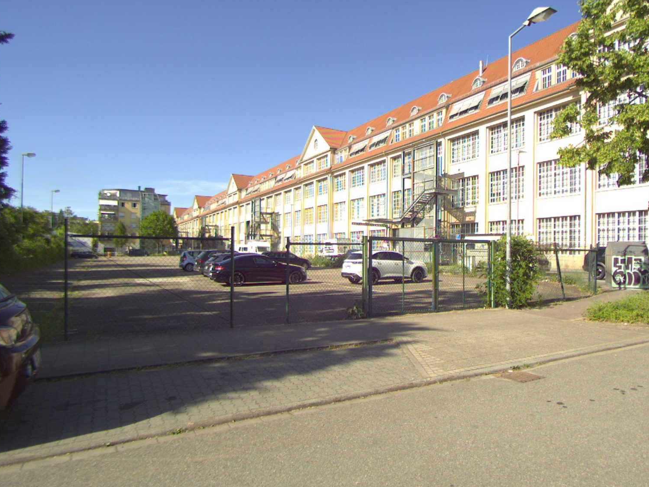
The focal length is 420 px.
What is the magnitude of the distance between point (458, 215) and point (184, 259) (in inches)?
1249

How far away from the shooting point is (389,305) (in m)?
11.7

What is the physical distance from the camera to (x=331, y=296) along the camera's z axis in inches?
557

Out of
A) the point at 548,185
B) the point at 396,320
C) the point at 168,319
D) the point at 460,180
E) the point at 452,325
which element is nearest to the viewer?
the point at 452,325

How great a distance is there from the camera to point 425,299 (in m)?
12.6

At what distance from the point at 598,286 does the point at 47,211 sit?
71.1m

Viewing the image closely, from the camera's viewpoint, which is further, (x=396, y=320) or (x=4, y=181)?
(x=4, y=181)

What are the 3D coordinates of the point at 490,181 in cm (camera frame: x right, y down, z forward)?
(1846, -657, 4608)

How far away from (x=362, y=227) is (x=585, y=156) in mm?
56987

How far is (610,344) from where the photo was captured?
6.97 m

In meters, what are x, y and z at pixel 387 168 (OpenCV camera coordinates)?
(9.33, -10.62, 62.26)

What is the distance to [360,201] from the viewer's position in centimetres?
6998

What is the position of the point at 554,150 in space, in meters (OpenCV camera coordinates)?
(6.24, -2.43, 11.19)

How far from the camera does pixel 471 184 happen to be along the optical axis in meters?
48.4

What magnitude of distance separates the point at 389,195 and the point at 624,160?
5064cm

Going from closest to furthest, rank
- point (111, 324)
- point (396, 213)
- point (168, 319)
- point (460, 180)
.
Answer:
1. point (111, 324)
2. point (168, 319)
3. point (460, 180)
4. point (396, 213)

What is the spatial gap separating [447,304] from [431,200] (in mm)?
36626

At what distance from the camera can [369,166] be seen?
222 feet

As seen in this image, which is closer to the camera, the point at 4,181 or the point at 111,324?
the point at 111,324

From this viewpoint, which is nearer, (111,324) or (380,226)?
(111,324)

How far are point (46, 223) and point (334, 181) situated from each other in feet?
144

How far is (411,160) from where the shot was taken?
50177 millimetres

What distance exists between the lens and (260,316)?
10.2m
